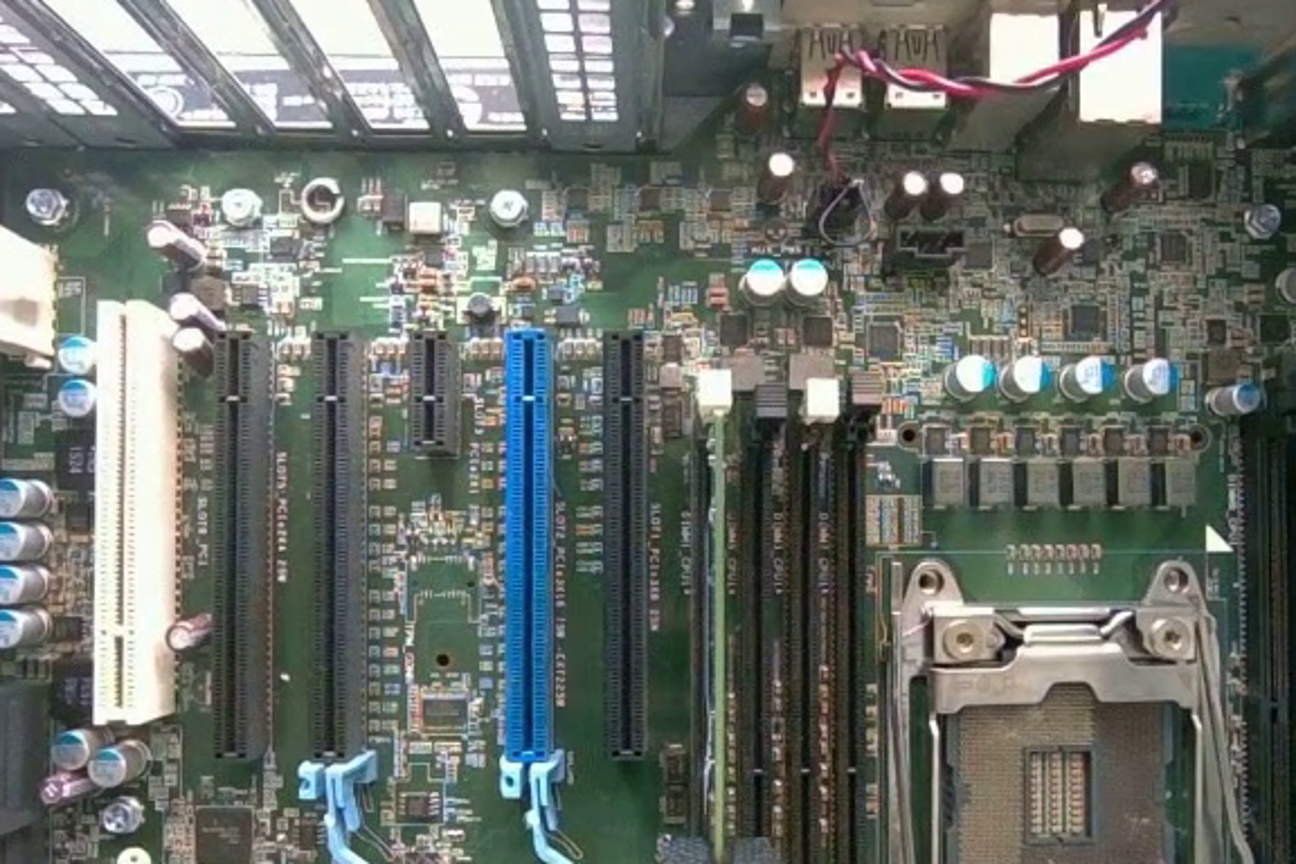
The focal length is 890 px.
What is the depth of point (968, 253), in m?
0.201
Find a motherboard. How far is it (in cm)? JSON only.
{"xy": [527, 520], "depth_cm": 19.1}
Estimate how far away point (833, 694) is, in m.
0.195
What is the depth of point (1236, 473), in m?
0.203
